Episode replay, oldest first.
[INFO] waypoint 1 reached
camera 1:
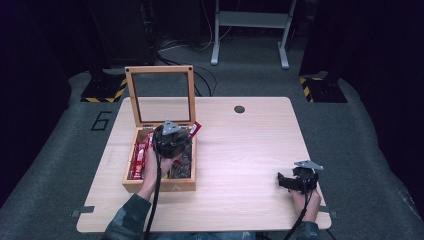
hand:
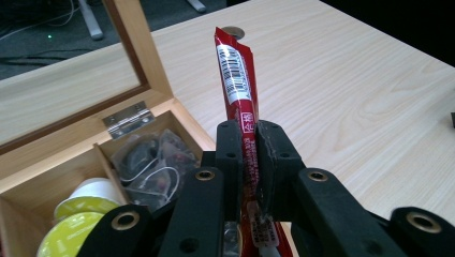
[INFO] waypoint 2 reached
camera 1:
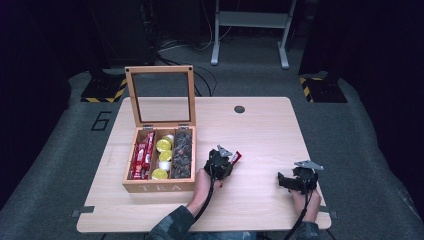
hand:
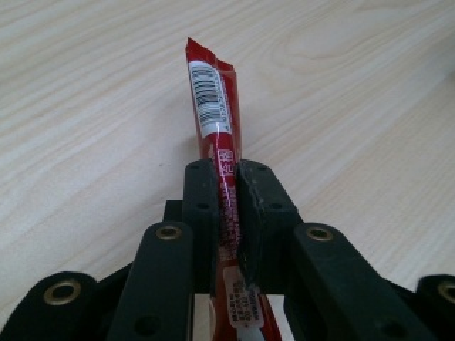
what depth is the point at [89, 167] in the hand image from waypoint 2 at 13.4cm
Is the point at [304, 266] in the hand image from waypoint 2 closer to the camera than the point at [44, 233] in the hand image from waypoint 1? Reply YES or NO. YES
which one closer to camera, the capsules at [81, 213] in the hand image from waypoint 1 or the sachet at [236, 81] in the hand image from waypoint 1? the sachet
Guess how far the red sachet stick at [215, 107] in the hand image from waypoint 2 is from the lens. 11.4cm
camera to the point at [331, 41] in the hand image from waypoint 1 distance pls 42.7cm
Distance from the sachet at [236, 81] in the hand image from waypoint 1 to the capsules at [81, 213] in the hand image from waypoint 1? 16.3cm
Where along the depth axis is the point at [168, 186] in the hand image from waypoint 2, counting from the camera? 13.7cm
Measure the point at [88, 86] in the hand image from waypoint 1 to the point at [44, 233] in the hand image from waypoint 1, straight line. 21.7cm
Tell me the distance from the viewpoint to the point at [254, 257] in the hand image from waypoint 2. 8.1cm
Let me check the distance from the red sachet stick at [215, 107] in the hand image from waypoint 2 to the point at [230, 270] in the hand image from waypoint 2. 5.8cm
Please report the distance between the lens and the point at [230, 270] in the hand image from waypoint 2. 9.0cm
